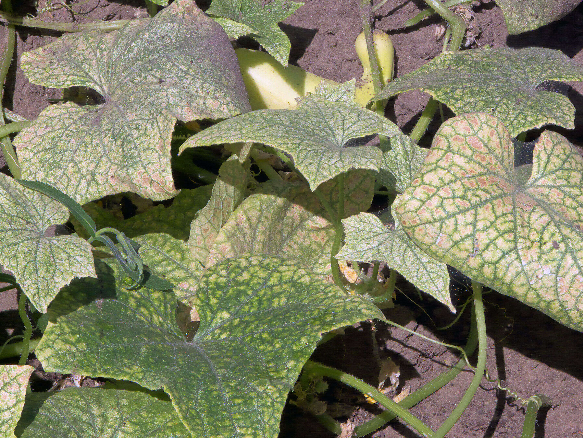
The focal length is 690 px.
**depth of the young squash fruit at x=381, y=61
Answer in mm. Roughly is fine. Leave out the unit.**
521

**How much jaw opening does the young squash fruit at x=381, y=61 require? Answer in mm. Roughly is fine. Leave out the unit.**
25

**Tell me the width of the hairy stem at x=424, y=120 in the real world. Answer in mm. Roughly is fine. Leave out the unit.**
8

